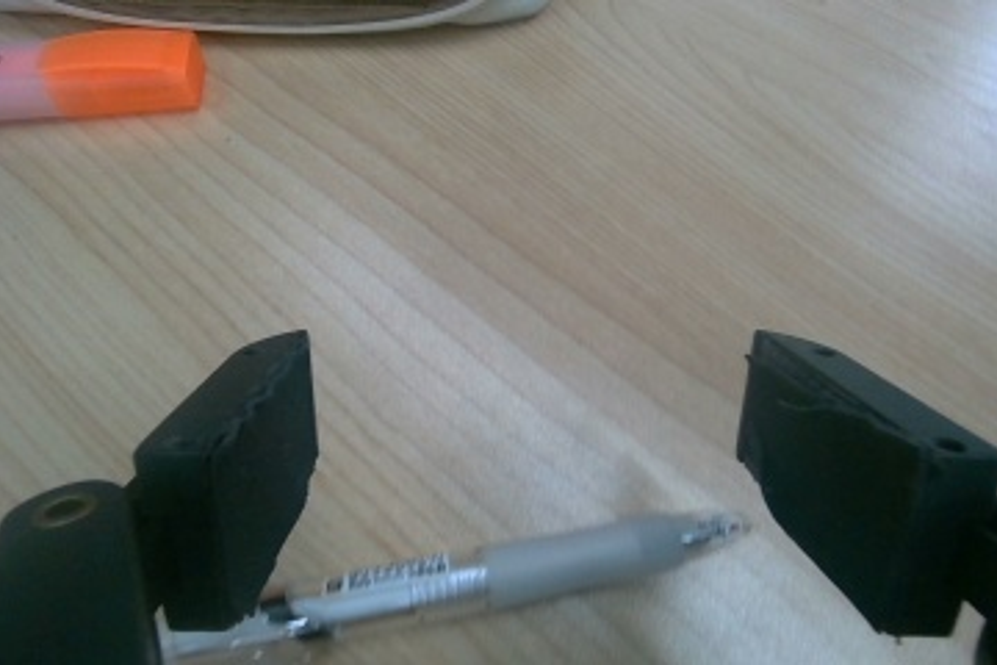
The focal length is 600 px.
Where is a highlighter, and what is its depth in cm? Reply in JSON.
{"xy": [42, 76], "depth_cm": 16.9}
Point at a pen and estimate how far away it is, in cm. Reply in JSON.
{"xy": [499, 572], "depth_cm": 11.4}
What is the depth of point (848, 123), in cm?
18.1
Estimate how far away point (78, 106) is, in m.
0.17
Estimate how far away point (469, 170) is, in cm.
17.1
